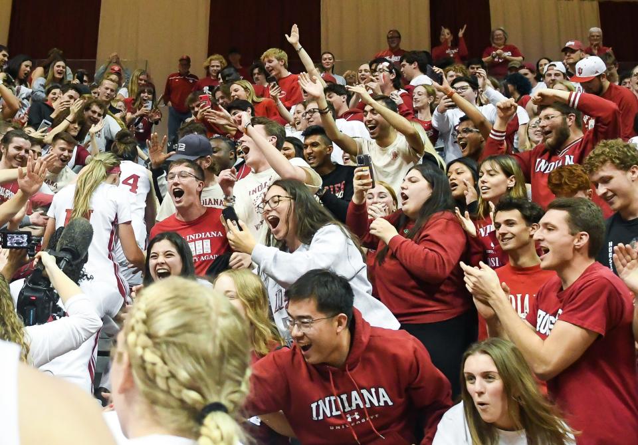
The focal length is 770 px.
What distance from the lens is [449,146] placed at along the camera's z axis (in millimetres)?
7633

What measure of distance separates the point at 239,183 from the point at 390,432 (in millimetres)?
2692

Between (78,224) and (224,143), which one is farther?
(224,143)

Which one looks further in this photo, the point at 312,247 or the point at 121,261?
the point at 121,261

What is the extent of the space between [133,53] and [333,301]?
13835mm

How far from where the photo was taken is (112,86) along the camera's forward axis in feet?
34.3

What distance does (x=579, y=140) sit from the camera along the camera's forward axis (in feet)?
18.6

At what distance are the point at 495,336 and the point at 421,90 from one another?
16.1ft

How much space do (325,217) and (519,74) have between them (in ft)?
22.7

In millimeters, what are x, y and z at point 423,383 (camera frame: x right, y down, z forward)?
(437, 676, 3217)

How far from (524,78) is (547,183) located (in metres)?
5.04

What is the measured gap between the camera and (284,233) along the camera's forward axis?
407 cm

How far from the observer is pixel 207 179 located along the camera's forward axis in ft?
19.8

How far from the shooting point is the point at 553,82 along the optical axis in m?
9.09

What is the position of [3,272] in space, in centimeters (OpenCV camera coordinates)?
(-162, 26, 392)

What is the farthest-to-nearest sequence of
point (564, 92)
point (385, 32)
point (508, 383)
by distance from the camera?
point (385, 32)
point (564, 92)
point (508, 383)

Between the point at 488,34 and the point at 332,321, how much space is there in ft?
47.1

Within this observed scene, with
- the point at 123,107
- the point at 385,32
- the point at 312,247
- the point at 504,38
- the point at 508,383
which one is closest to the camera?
the point at 508,383

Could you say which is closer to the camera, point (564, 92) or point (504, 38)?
point (564, 92)

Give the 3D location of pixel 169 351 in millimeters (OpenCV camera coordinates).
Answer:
(-305, 262, 1557)

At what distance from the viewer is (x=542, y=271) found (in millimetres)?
4094

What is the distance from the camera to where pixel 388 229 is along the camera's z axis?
4.13 meters

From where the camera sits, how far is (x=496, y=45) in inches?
528
